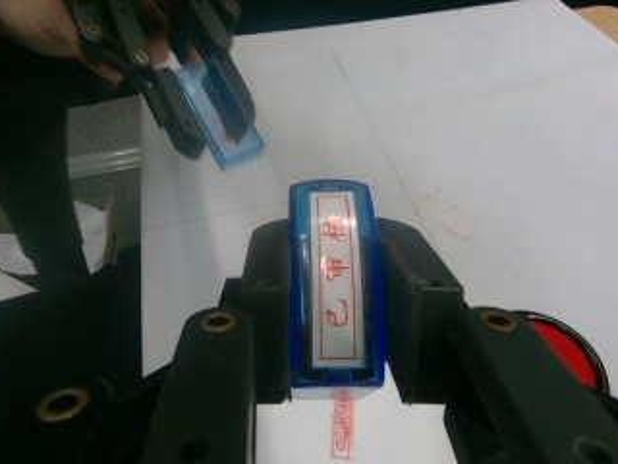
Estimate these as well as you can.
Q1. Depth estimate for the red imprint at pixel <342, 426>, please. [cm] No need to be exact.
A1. Approx. 22 cm.

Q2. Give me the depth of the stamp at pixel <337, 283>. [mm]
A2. Approx. 87 mm.

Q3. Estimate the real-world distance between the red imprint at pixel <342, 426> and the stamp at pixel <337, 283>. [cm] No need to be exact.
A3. Approx. 16 cm.

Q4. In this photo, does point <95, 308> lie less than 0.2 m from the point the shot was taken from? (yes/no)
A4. No.

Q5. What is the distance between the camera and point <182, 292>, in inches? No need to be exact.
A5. Approx. 11 in.

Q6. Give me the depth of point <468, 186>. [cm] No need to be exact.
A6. Approx. 33 cm.

